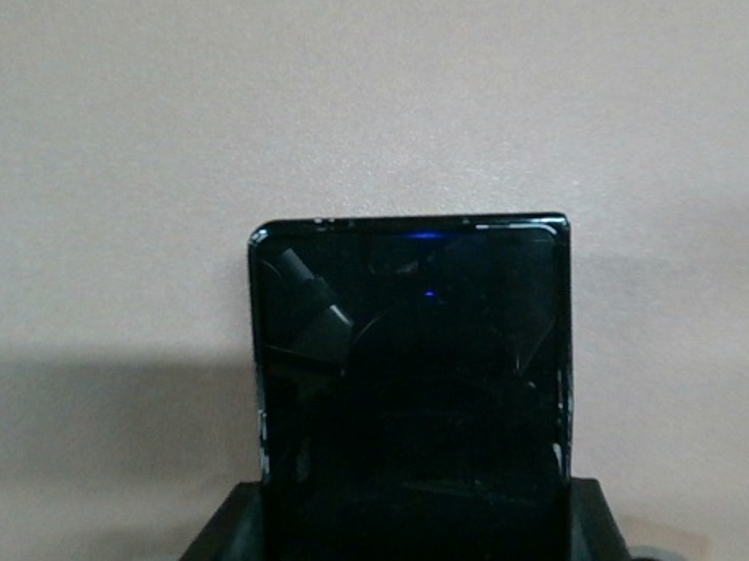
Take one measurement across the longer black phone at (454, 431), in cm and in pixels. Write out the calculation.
Real size ≈ 7.0 cm
Endpoints: (261, 435), (571, 430)
Size in pixels = √((571 - 261)² + (435 - 430)²) = 310 px
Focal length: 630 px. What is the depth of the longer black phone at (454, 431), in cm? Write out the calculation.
Distance = focal length · real size / size in pixels = 630 · 7.0 / 310 = 14.2 cm
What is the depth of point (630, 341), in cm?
18.8
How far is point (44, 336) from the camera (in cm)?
16.3
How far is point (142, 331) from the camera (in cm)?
16.6
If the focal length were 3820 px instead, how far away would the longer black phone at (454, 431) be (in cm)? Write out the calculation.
Distance = focal length · real size / size in pixels = 3820 · 7.0 / 310 = 86.3 cm
